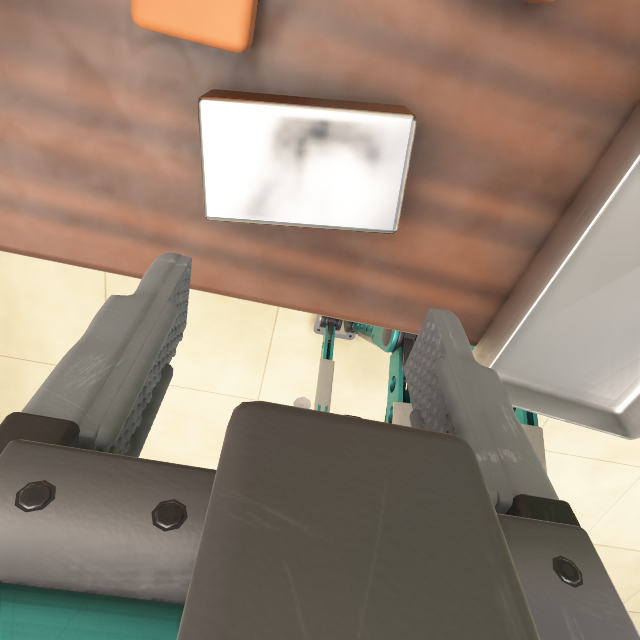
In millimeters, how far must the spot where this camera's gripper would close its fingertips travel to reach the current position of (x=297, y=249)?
177

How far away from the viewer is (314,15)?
0.251 m

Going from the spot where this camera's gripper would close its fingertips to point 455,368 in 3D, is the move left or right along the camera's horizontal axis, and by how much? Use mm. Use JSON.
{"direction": "right", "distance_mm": 43}

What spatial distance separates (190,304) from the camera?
1217 mm

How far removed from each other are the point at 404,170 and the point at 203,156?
0.115 m

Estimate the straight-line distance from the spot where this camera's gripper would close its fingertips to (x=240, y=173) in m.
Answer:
0.140

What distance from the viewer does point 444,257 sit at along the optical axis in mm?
330

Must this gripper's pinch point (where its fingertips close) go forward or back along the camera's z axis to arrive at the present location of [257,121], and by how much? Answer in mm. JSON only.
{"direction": "forward", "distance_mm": 90}

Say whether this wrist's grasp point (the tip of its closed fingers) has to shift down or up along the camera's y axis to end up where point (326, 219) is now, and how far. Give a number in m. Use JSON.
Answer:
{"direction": "up", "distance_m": 0.060}

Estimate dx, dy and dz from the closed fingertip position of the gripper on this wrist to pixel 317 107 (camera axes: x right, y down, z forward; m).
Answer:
(0.003, -0.113, 0.088)

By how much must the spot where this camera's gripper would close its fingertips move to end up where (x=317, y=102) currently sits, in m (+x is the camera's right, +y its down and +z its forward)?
(0.003, -0.120, 0.097)

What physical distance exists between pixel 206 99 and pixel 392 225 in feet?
0.413

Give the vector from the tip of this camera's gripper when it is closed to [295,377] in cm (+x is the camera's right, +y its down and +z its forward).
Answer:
(-6.8, 17.1, 119.5)

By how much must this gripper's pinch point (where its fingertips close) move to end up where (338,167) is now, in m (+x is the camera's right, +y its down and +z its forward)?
(0.015, -0.086, 0.103)

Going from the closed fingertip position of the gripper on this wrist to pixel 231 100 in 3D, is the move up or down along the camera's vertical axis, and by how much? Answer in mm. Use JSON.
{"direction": "up", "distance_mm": 116}

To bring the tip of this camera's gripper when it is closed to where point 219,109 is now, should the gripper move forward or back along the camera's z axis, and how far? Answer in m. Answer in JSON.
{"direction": "forward", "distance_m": 0.087}

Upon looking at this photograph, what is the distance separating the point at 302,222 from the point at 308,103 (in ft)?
0.216

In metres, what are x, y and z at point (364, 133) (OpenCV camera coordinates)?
(0.024, -0.102, 0.252)

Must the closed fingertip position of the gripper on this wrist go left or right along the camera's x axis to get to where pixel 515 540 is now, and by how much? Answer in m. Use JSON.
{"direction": "right", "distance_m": 0.036}

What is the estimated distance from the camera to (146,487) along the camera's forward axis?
0.066m
